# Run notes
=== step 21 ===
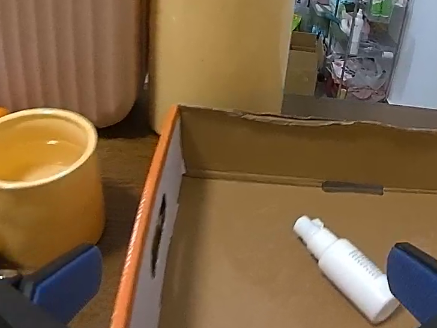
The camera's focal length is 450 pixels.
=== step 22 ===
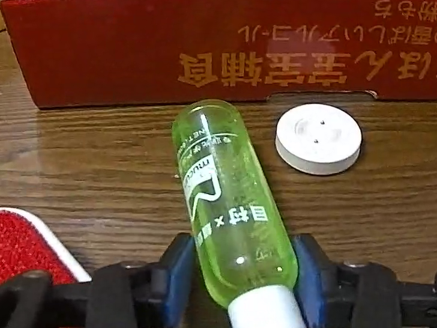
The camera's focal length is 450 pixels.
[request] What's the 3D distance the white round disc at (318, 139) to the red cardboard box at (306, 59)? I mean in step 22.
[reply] around 1.6 inches
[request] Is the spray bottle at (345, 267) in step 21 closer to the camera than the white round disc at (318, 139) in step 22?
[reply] no
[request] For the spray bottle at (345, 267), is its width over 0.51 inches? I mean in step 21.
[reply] yes
